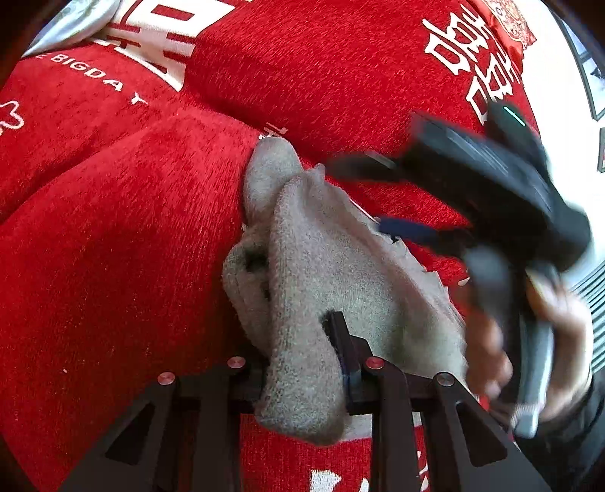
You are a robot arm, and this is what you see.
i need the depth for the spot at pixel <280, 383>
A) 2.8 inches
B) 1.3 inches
A
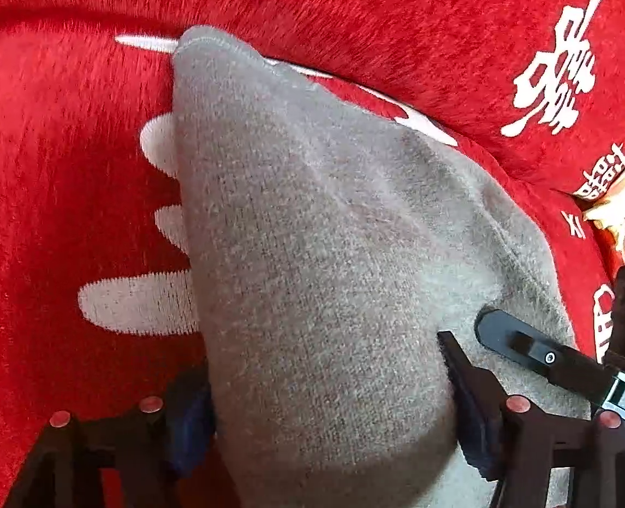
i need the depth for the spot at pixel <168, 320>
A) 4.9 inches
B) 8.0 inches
A
